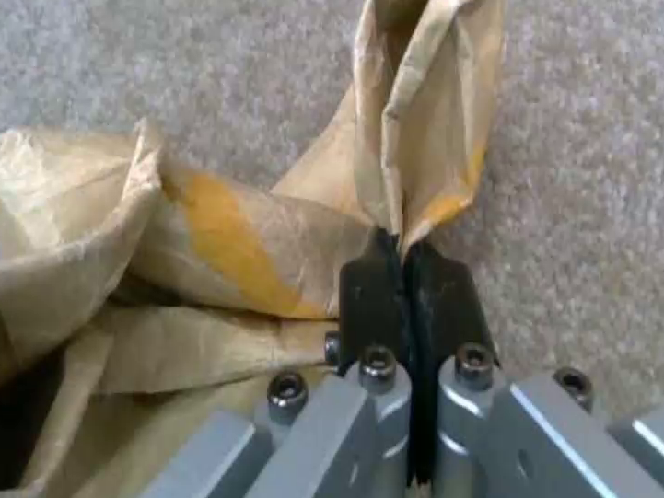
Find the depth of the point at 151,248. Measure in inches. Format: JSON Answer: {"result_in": 4.8}
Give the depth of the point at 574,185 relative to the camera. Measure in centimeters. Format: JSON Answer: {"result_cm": 13.6}
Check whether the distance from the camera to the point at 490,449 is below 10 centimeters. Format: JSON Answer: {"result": true}
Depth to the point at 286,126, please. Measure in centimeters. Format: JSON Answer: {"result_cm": 16.5}
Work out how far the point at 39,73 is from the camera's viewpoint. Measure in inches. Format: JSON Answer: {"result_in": 7.9}
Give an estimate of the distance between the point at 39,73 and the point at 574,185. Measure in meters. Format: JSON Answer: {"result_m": 0.217}
